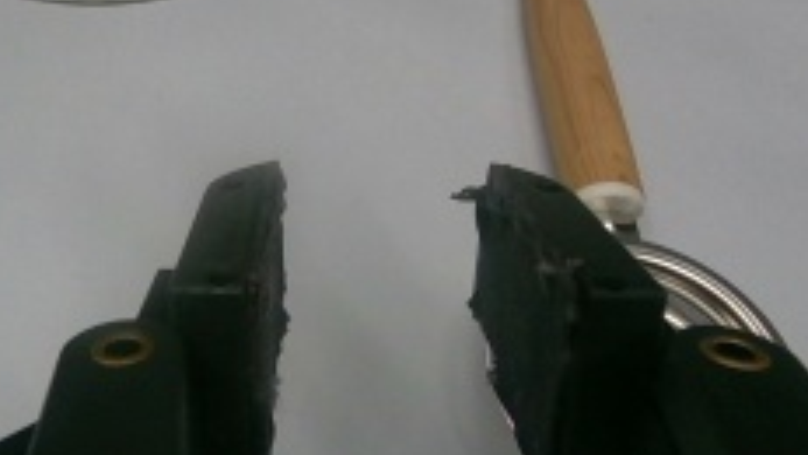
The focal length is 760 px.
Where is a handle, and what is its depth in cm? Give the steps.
Pixel: (582, 120)
Opposite edges: (539, 96), (609, 76)
Span in the image = sqrt((609 - 539)^2 + (96 - 76)^2) = 73 px
Actual span ≈ 2.1 cm
Depth = focal length * actual span / span in the image = 760 * 2.1 / 73 = 21.9 cm
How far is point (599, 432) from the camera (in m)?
0.077
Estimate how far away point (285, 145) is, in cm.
22.9
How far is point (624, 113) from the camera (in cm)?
24.4
